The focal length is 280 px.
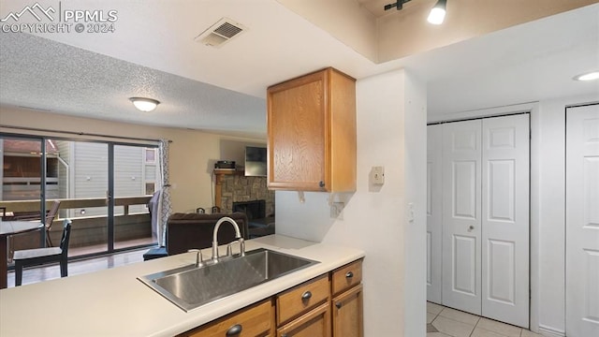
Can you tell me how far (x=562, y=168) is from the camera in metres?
2.41

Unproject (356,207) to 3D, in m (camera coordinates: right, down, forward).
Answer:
(0.39, 0.27, 1.97)

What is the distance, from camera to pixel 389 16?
162cm

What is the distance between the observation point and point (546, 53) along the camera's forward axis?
60.2 inches

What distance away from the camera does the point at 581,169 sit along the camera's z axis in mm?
2342

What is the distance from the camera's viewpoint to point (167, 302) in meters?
1.15

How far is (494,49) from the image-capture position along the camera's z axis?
145 cm

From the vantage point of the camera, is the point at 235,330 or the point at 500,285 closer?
the point at 235,330

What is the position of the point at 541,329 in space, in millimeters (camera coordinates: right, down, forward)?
(2120, 1407, 2479)

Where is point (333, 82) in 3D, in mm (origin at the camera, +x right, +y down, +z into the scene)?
(211, -528, 1745)

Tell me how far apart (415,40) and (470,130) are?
5.70ft

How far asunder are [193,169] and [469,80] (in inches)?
205

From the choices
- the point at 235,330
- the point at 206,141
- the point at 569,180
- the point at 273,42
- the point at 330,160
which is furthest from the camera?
the point at 206,141

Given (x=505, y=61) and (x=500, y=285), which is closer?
(x=505, y=61)

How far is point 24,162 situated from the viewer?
14.4 ft

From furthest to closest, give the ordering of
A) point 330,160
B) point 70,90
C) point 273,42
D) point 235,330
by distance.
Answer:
point 70,90 → point 330,160 → point 273,42 → point 235,330

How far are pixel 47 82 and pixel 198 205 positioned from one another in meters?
3.55

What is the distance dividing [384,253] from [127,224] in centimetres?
544

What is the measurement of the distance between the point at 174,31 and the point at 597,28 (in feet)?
6.15

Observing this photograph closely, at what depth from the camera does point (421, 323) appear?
76.4 inches

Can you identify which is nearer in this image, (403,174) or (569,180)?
(403,174)

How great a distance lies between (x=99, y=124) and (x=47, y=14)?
4.33 m

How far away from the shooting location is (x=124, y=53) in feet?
4.80
